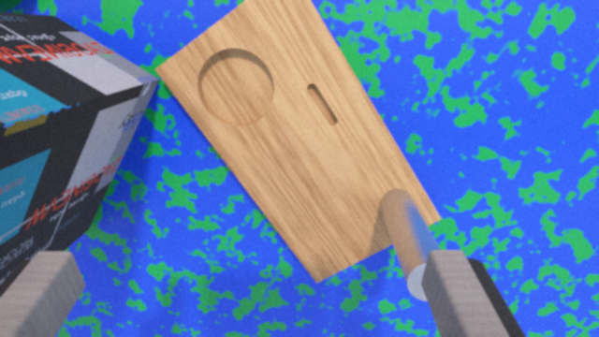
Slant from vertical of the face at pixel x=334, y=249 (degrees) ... 90°
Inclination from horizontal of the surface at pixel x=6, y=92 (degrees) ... 90°
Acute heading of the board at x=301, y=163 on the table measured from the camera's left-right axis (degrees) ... 56°
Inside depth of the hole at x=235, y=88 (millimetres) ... 6 mm
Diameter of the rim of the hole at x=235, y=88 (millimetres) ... 35 mm
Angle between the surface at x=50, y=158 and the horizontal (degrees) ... 90°
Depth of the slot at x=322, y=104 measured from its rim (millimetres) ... 4 mm
